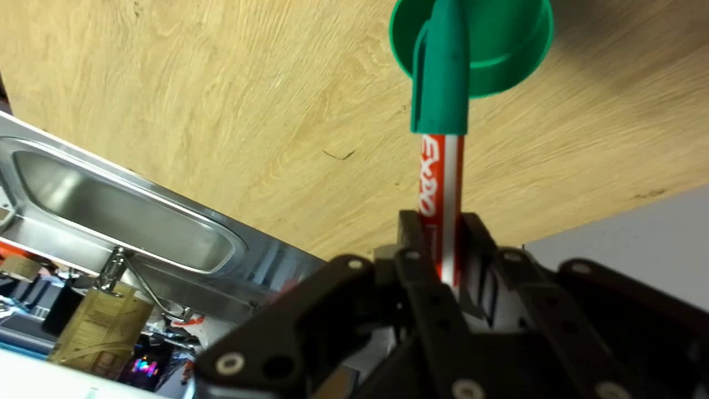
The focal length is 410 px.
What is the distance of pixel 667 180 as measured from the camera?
38.5 centimetres

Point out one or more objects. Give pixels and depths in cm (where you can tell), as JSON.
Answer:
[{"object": "marker", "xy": [433, 166], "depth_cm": 15.6}, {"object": "metal sink", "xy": [127, 204], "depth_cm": 74.8}, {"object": "cup", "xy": [502, 75]}]

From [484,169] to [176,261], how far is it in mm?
775

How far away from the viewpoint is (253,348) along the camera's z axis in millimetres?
87

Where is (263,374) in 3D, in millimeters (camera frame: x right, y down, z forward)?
(-19, 35, 83)

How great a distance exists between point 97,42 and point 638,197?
1.825 feet

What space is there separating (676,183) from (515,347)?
40.1cm

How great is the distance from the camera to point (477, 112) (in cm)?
36.5

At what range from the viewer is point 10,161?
0.700 metres

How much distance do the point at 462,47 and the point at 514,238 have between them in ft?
1.397

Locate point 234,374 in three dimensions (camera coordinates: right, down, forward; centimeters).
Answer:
(-2.4, 3.4, 8.0)

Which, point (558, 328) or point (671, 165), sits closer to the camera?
point (558, 328)

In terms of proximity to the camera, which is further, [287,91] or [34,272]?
[34,272]

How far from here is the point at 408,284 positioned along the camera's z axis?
0.106 metres

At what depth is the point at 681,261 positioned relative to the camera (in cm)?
47.7

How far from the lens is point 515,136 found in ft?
1.240

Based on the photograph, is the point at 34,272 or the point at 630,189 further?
the point at 34,272

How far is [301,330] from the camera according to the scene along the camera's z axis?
0.307ft
